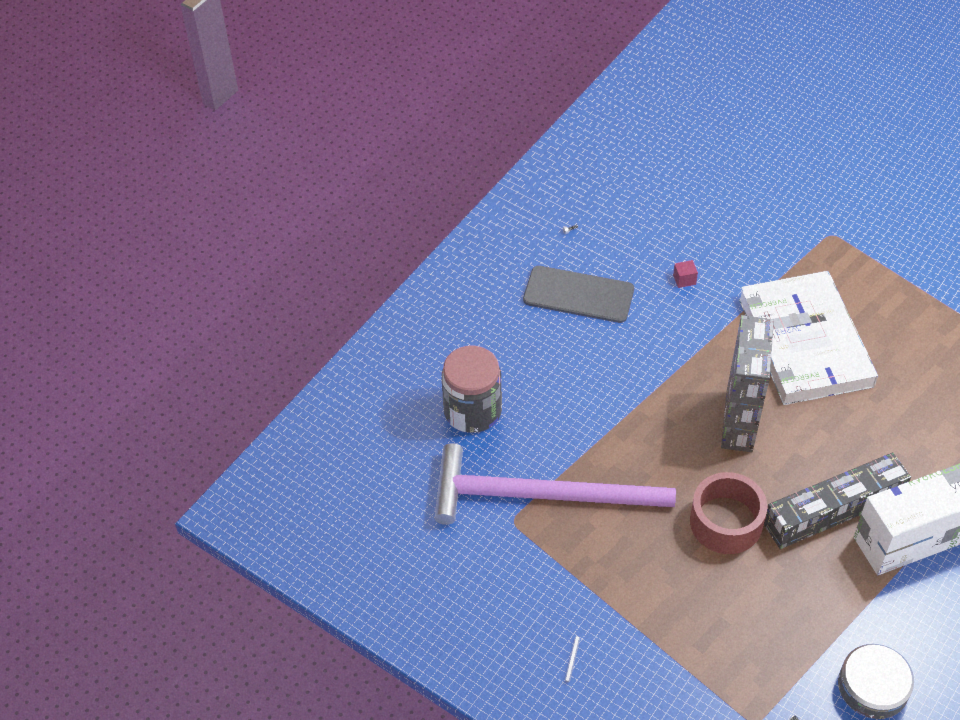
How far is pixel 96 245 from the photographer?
137.05 inches

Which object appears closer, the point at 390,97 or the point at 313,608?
the point at 313,608

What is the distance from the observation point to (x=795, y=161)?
232.4 cm

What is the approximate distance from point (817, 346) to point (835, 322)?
0.172 ft

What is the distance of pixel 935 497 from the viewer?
6.026 ft

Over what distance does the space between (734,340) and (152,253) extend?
5.808 feet

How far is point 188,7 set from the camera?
3.49 metres

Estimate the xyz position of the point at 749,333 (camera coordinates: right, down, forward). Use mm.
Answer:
(346, -34, 1905)

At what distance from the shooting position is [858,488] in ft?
6.24

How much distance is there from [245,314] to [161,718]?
96.5 centimetres

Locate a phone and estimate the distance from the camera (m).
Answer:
(579, 294), 2.161 m

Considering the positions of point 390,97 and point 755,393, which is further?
point 390,97

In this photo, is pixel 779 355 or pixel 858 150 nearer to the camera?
pixel 779 355

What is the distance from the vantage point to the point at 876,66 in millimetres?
2450

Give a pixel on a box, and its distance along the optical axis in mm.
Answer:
[831,500], 1893 mm

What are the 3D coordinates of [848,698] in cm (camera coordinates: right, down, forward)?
(43.8, 40.3, 176.7)

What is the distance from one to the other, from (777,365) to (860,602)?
358 mm

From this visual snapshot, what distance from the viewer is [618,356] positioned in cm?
210.2

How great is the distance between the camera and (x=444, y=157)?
3.63 m
